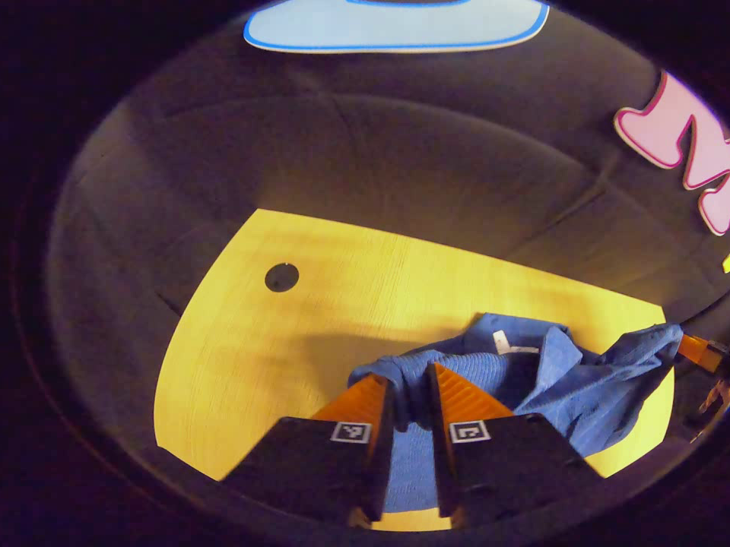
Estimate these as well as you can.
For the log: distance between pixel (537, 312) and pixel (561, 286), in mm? Looks like 108 mm.
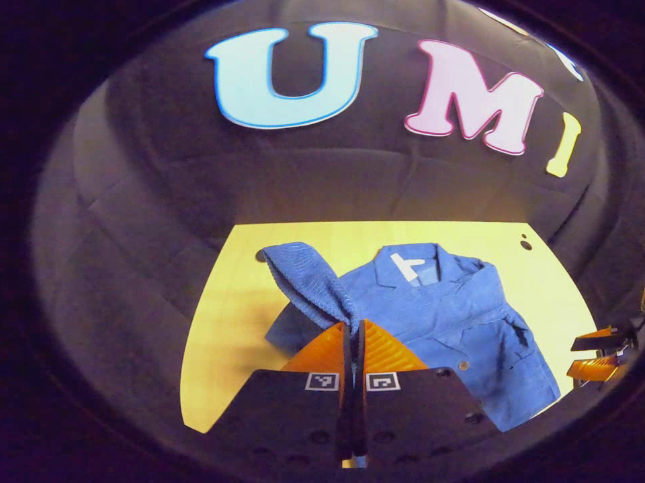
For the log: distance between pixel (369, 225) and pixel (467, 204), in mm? Looks like 310 mm.
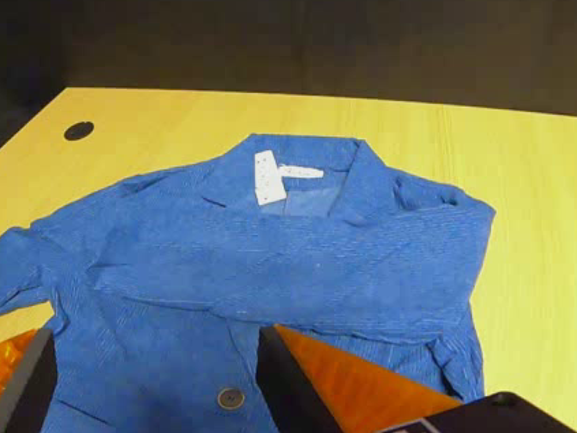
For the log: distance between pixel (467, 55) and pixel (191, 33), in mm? Looks like 416 mm.
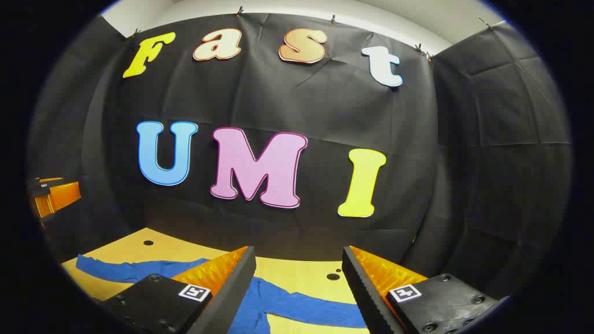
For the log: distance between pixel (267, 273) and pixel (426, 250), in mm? Looks like 769 mm.
